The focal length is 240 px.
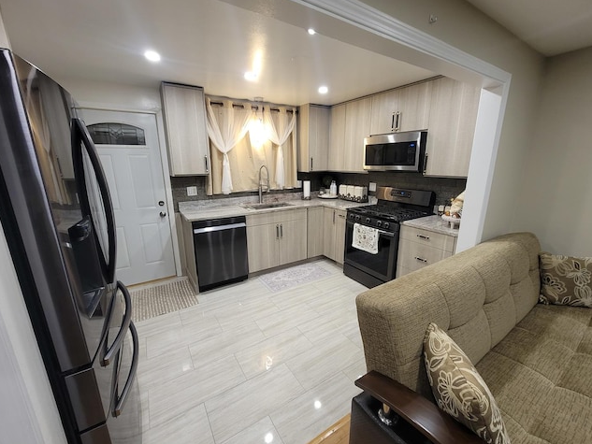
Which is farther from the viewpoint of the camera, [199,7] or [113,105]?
[113,105]

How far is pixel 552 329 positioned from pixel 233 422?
7.03 ft

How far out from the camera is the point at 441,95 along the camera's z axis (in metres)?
2.43

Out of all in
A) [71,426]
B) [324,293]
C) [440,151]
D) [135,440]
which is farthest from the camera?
[324,293]

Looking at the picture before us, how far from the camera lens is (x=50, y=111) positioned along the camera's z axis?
2.70ft

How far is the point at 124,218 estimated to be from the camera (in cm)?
302

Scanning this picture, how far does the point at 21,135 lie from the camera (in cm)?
66

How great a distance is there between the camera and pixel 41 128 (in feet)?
2.43

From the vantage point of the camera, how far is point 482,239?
2.01 meters

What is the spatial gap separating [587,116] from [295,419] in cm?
311

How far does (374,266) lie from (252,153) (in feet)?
7.58

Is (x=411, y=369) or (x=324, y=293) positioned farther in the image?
(x=324, y=293)

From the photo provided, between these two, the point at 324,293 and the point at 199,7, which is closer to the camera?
the point at 199,7

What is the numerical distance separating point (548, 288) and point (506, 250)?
2.00 ft

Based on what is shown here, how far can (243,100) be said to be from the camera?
11.1 ft

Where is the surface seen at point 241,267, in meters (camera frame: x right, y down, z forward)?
(-0.72, 0.61, 3.24)

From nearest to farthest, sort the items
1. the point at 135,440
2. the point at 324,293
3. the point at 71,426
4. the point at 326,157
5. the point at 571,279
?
the point at 71,426, the point at 135,440, the point at 571,279, the point at 324,293, the point at 326,157

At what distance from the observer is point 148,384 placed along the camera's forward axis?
5.87 ft

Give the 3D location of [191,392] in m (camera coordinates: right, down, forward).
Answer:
(-0.74, 1.20, 1.73)

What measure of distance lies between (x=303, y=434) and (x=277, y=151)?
10.9 feet

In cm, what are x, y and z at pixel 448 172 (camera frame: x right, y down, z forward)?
(154, -50, 247)

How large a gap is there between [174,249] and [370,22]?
130 inches

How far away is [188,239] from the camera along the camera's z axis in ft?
10.1
